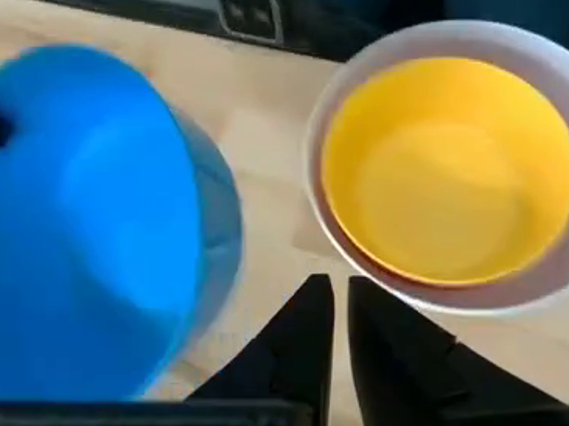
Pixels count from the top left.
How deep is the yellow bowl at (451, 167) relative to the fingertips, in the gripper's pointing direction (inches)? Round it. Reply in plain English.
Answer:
The fingertips would draw even with the yellow bowl at (451, 167) after a forward move of 7 inches.
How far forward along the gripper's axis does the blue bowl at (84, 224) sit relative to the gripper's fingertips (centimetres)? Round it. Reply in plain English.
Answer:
The forward offset of the blue bowl at (84, 224) from the gripper's fingertips along the gripper's axis is 10 centimetres.
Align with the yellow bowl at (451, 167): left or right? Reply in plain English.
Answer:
From the hand's current position, the yellow bowl at (451, 167) is to the right.
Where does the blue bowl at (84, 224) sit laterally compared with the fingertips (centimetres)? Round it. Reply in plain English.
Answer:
Lining my fingers up with the blue bowl at (84, 224) takes a sideways move of 10 centimetres left.
